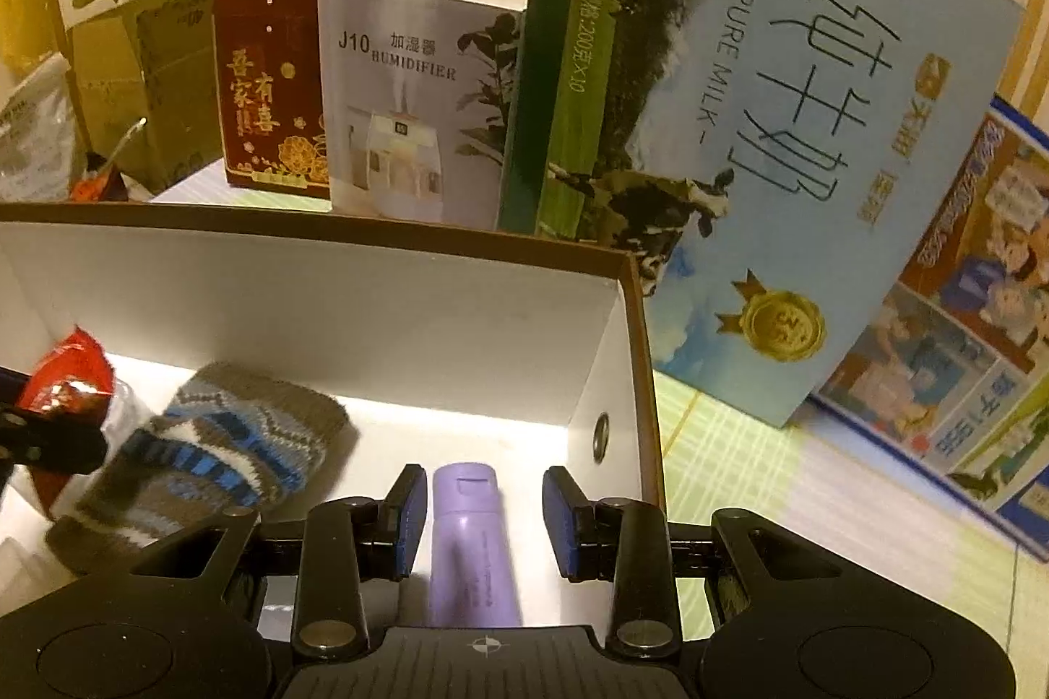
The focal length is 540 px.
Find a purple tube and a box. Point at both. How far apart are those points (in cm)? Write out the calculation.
Purple tube: pixel (472, 580), depth: about 20.0 cm
Box: pixel (416, 36), depth: about 24.3 cm
Gap across the image: about 25.4 cm
Depth gap = 24.3 - 20.0 = 4.3 cm
Total distance = sqrt(gap across the image^2 + depth gap^2) = sqrt(25.4^2 + 4.3^2) = 25.8 cm
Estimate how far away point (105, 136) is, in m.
0.817
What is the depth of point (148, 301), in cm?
23.6
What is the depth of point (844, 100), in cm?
16.1
